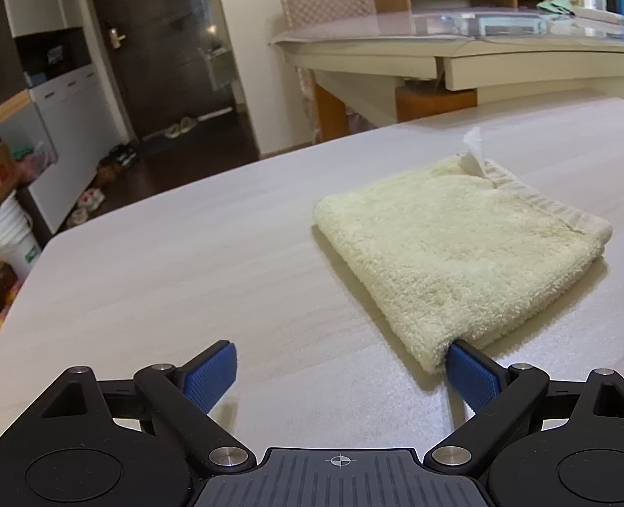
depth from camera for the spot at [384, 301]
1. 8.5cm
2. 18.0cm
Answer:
2. 18.0cm
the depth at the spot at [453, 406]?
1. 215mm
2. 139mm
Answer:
2. 139mm
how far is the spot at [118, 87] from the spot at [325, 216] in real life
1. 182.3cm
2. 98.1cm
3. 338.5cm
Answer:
3. 338.5cm
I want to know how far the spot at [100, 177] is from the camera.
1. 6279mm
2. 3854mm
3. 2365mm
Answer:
3. 2365mm
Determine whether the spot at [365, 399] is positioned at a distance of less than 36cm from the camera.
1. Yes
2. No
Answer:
1. Yes
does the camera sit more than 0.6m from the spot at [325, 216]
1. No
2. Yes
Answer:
1. No
